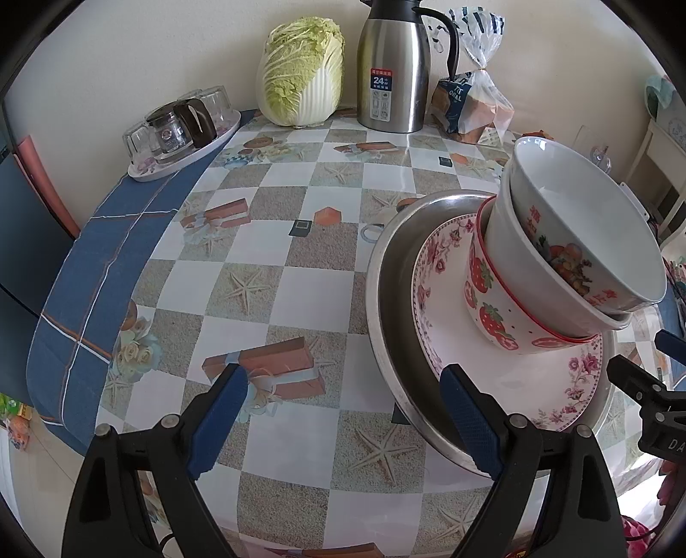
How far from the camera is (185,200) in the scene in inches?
12.26

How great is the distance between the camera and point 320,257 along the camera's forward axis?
250mm

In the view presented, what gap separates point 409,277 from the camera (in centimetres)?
16.4

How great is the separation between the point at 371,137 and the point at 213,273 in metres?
0.324

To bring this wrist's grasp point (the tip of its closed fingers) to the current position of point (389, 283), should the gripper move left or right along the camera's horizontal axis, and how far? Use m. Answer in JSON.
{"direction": "right", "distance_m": 0.030}

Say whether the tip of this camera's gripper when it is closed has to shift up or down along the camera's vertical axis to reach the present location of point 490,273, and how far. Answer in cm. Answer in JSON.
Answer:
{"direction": "up", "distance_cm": 4.6}

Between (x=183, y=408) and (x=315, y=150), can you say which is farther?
(x=315, y=150)

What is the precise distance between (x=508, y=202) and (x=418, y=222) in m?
0.093

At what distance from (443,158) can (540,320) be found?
33.3 cm

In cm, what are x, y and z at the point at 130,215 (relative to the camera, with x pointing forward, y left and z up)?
(31.1, 34.4, 12.9)

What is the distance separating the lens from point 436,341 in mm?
162

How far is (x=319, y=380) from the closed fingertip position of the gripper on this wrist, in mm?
70

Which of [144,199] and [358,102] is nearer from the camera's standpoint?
[144,199]

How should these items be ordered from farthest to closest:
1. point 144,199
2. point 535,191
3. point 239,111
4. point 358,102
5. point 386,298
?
point 239,111
point 358,102
point 144,199
point 386,298
point 535,191

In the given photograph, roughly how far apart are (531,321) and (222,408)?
13.9 cm

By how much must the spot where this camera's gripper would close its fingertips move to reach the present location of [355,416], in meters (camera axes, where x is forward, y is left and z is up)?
(0.046, -0.010, -0.054)

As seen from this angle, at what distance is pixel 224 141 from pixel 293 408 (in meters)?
0.464

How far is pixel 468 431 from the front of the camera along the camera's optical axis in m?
0.077

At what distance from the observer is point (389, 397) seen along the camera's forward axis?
183mm

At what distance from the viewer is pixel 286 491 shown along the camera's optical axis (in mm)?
147

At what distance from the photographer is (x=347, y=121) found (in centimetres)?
41.6

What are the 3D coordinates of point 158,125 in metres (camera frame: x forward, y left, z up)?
(0.311, 0.329, 0.303)

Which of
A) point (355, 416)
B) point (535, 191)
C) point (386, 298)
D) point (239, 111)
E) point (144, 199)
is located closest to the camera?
point (535, 191)

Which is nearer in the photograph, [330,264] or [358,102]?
[330,264]

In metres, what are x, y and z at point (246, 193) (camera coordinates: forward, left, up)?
(0.307, 0.124, 0.131)

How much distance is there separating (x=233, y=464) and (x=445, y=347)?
0.177 metres

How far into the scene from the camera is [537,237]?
85 millimetres
